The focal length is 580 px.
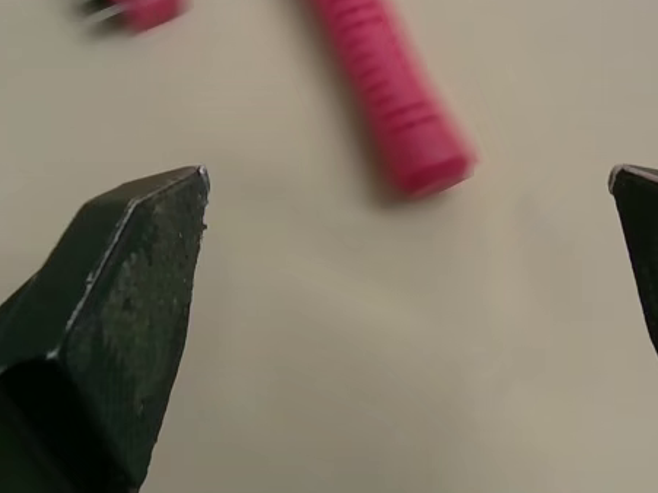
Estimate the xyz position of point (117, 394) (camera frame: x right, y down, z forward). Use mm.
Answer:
(-23, 16, 65)

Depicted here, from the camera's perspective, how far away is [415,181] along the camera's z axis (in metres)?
0.129

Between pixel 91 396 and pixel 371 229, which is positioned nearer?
pixel 91 396

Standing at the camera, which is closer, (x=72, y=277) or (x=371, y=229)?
(x=72, y=277)

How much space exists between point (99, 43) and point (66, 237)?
0.092 m

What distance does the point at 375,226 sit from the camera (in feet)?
0.435

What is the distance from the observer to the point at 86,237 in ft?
0.222

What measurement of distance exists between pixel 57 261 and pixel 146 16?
0.324 ft

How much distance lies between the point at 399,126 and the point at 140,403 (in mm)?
86

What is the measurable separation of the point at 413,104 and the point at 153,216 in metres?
0.078

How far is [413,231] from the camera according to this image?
5.24 inches

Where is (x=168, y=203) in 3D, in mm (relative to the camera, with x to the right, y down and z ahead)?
(-22, -6, 81)

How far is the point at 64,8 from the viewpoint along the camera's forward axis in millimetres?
145

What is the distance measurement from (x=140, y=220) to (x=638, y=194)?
0.239 feet

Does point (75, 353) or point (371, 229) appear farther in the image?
point (371, 229)

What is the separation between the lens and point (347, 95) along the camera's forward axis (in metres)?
0.146

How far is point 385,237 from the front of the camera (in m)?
0.132

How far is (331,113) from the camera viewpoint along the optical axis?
0.144 m

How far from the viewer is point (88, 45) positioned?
0.467ft

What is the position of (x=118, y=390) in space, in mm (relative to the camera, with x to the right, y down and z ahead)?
(-23, 16, 66)
